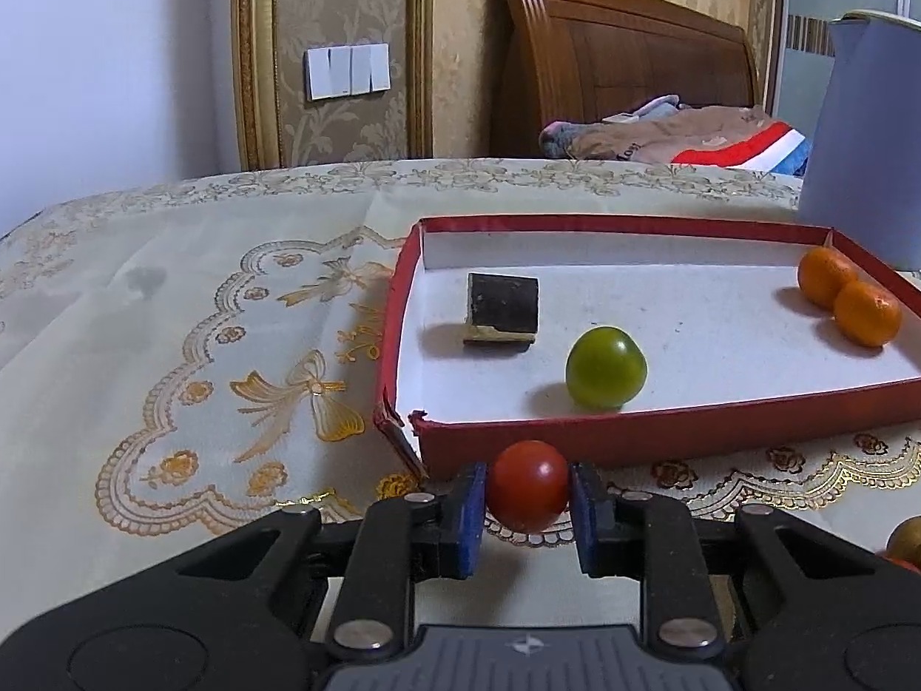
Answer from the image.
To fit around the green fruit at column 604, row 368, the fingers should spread 3 cm.
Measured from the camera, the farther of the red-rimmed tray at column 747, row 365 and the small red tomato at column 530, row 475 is the red-rimmed tray.
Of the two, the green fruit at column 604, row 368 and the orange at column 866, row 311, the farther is the orange.
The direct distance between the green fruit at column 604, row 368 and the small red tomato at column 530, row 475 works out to 10 cm.
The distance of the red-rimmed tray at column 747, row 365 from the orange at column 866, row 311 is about 9 cm.
